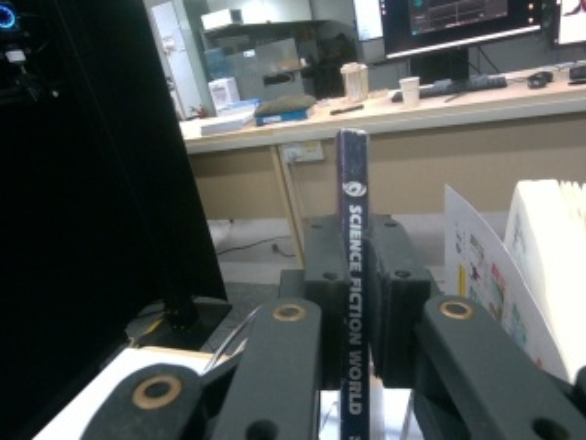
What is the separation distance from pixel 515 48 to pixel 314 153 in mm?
1009

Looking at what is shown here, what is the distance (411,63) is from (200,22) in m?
3.56

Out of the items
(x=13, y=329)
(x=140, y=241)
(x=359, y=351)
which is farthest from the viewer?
(x=140, y=241)

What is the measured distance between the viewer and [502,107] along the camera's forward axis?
4.101 feet

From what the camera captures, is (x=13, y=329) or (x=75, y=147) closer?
(x=13, y=329)

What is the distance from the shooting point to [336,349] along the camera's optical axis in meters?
0.08

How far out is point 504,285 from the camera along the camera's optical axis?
180 mm

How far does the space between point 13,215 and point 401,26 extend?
5.116 feet

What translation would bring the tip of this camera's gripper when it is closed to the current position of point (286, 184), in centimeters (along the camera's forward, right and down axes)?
(158.9, -4.0, -15.8)

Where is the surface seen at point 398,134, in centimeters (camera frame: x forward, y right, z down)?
(144.2, 38.7, -31.2)

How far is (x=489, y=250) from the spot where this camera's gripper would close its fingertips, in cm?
12.4

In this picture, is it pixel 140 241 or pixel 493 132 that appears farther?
pixel 140 241

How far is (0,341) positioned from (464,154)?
5.225ft

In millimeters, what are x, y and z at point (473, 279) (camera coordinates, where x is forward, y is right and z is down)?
(234, 109, 36)

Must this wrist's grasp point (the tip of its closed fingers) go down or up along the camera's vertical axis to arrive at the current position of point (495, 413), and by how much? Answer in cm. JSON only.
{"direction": "down", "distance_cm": 1.7}

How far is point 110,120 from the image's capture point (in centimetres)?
136.8

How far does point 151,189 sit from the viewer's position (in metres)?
1.48

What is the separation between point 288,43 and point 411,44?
3.07 m

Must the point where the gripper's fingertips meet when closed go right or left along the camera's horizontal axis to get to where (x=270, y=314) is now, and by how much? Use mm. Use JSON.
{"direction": "left", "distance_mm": 19}

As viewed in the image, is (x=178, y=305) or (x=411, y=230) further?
(x=411, y=230)

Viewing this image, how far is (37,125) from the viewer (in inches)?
50.33

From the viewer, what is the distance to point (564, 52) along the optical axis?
165.2 cm

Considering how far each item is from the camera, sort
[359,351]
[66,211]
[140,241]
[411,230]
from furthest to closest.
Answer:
[411,230] → [140,241] → [66,211] → [359,351]

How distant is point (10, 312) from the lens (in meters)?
1.24

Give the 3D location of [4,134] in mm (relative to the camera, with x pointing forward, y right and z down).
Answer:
(1198, -837, -248)

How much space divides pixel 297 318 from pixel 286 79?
4.78m

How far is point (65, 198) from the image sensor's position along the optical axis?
4.518ft
